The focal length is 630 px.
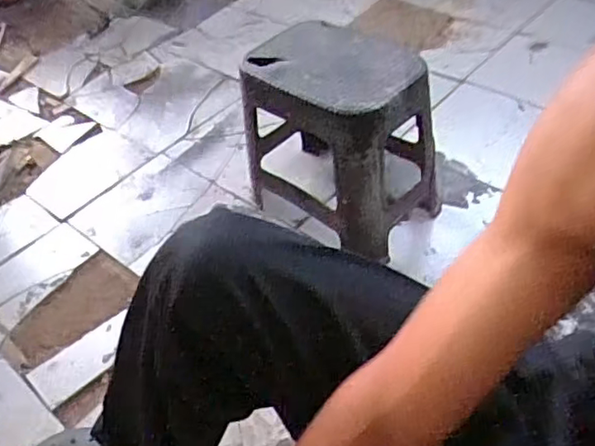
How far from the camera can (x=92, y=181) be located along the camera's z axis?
4.329ft

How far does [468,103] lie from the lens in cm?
139.6

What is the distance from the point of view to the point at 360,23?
5.631 feet

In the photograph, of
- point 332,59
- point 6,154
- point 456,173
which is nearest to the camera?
point 332,59

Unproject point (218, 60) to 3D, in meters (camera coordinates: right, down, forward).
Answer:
(-0.206, -0.424, 1.646)

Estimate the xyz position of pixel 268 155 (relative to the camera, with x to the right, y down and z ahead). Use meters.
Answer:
(-0.056, -0.133, 1.241)

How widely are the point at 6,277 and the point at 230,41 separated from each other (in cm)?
89.1

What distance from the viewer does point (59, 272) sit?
1.158 m

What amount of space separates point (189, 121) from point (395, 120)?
2.092ft

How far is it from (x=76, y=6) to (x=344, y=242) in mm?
1325

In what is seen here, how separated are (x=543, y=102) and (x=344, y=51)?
0.588 meters

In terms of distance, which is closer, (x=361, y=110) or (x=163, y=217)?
(x=361, y=110)

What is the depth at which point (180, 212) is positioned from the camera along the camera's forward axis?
1241mm

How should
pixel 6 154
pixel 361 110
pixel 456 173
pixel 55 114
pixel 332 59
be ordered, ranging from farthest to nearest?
1. pixel 55 114
2. pixel 6 154
3. pixel 456 173
4. pixel 332 59
5. pixel 361 110

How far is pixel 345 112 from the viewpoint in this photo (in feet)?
3.027

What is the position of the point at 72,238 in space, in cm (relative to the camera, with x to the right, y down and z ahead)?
(-43.1, 2.9, 120.7)

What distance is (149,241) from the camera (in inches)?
46.60

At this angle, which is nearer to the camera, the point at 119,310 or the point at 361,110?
the point at 361,110

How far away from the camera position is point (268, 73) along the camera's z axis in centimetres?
100.4

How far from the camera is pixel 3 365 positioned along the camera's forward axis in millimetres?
1015

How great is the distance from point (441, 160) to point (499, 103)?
10.72 inches

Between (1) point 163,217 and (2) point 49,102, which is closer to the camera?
(1) point 163,217

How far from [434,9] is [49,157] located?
1057mm
